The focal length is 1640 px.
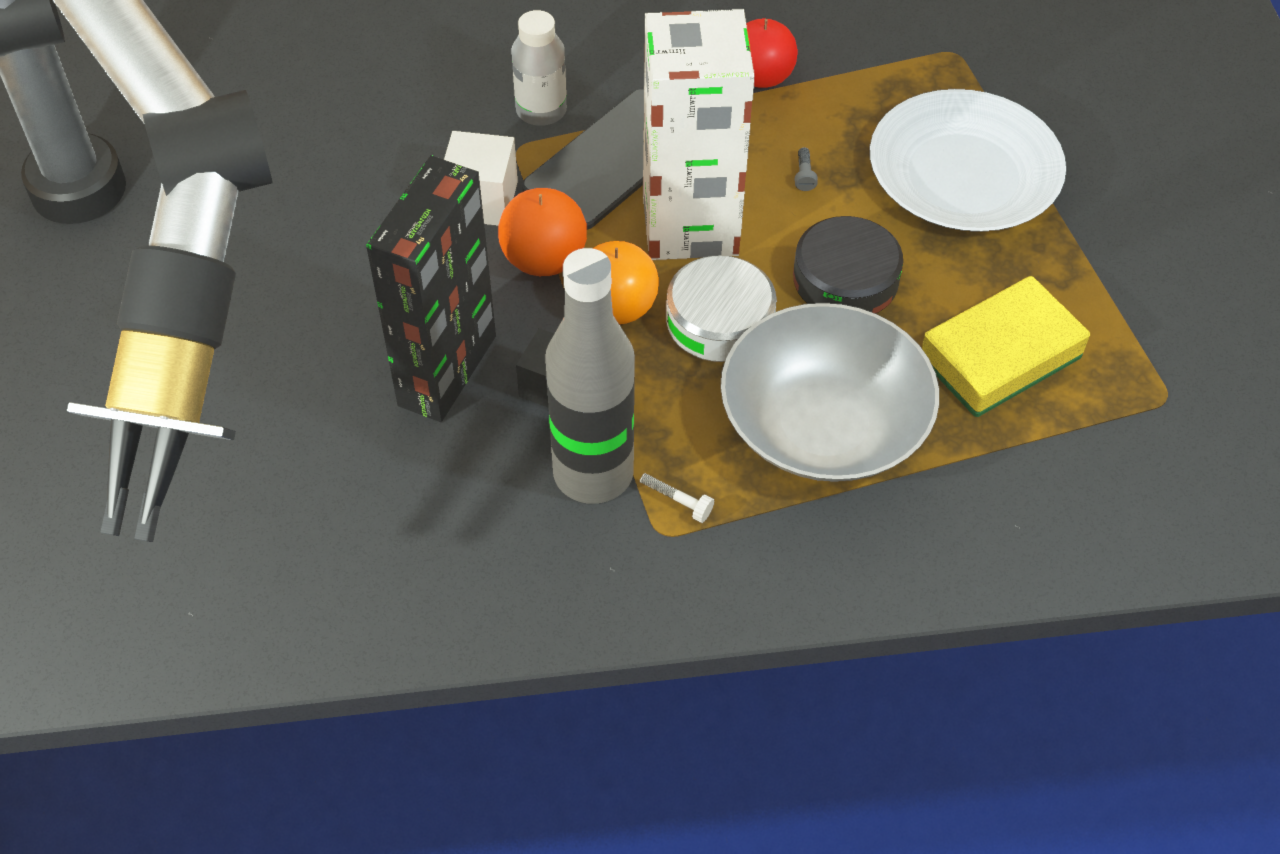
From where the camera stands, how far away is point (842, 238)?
1304mm

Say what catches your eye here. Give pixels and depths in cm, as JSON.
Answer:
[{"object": "bottle", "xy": [539, 70], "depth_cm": 137.3}]

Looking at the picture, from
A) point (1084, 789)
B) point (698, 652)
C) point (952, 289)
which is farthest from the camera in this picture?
point (1084, 789)

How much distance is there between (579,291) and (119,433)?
29.4 cm

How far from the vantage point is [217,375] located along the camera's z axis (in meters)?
1.27

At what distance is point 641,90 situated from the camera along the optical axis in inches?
56.56

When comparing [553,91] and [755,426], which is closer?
[755,426]

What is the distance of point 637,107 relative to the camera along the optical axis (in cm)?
142.4

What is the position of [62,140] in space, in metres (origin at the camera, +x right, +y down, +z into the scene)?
(-0.458, -0.227, 1.300)

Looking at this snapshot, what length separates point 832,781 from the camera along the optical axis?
1.78 m

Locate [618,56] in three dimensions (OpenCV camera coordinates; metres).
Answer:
(-0.019, -0.333, 1.475)

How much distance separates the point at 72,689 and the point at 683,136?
23.03 inches

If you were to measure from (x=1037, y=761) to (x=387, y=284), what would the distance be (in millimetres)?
1021

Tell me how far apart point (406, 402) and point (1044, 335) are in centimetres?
48.9

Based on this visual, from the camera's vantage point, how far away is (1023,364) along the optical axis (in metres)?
1.24

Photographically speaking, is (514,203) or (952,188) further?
(952,188)

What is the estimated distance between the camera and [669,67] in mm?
1181

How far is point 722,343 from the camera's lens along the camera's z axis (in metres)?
1.25
